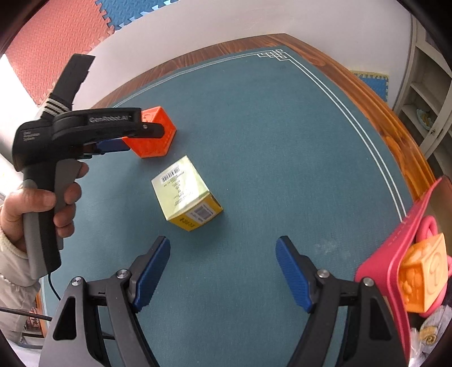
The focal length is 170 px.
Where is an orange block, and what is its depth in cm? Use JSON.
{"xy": [146, 148], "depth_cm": 22.7}
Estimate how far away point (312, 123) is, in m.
0.20
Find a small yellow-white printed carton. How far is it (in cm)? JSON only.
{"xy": [189, 205], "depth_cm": 14.2}
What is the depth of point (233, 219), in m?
0.17
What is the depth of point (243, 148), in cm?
20.9
